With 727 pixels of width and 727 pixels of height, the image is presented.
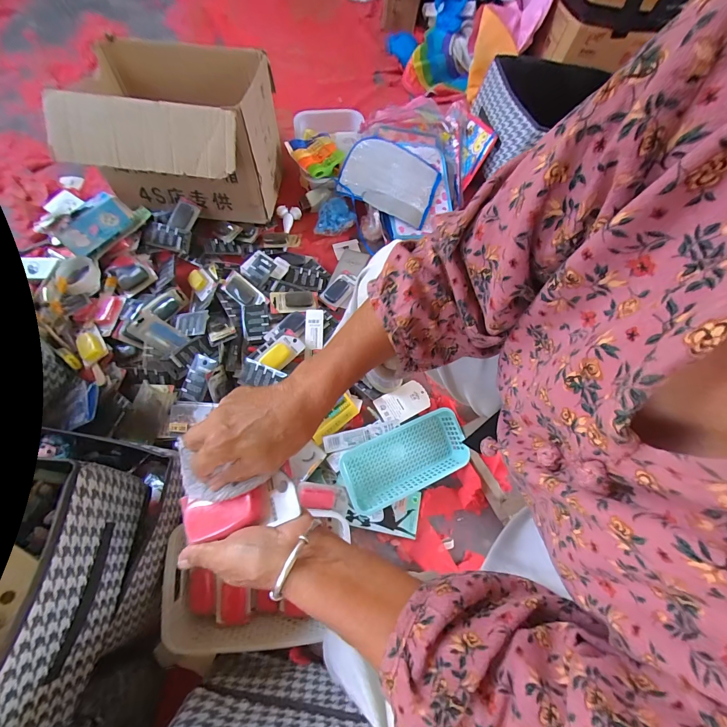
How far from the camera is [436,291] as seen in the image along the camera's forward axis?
0.28 metres

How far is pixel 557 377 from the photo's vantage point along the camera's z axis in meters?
0.21

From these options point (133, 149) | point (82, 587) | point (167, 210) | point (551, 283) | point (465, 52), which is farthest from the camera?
point (465, 52)

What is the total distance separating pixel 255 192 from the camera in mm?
803

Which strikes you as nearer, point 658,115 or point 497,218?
point 658,115

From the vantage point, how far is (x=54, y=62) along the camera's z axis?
1063 mm

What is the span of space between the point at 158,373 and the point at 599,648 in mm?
791

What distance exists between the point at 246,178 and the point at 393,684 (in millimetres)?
897

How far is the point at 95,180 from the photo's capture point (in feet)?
3.05

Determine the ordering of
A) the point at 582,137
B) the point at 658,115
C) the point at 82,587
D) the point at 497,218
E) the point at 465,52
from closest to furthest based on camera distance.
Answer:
the point at 658,115 < the point at 582,137 < the point at 497,218 < the point at 82,587 < the point at 465,52

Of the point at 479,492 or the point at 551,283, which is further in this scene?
the point at 479,492

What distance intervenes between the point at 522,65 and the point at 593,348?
1.15 m

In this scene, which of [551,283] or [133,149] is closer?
[551,283]

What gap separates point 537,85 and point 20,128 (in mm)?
1576

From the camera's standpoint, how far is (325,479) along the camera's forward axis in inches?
27.04

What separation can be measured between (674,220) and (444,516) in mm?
672

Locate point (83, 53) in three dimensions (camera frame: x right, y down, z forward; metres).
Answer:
(-0.894, -0.988, 1.043)

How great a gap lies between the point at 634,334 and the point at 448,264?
143 mm

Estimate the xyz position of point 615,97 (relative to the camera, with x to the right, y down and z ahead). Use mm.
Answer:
(118, -125, 154)

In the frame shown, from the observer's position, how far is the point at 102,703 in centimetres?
46.5

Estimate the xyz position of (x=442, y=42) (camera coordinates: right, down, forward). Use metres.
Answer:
(0.279, -1.137, 1.160)

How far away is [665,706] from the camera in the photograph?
15.5 centimetres

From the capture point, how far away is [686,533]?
13.6 centimetres
